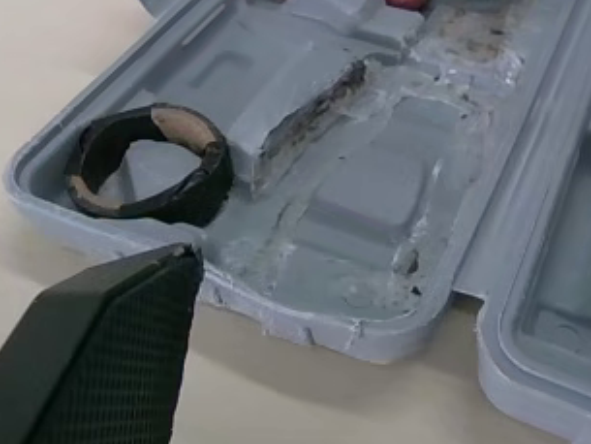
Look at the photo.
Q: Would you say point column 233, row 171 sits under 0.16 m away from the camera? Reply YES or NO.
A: NO.
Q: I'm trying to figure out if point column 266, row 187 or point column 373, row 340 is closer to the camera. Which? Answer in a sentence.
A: That's point column 373, row 340.
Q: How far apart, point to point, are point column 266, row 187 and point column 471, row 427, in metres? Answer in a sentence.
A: It's about 0.088 m.
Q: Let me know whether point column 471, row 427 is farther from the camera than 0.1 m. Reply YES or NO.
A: YES.
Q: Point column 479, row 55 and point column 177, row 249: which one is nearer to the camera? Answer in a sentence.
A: The closer one is point column 177, row 249.
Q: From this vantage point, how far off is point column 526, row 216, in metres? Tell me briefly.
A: Approximately 0.190 m.
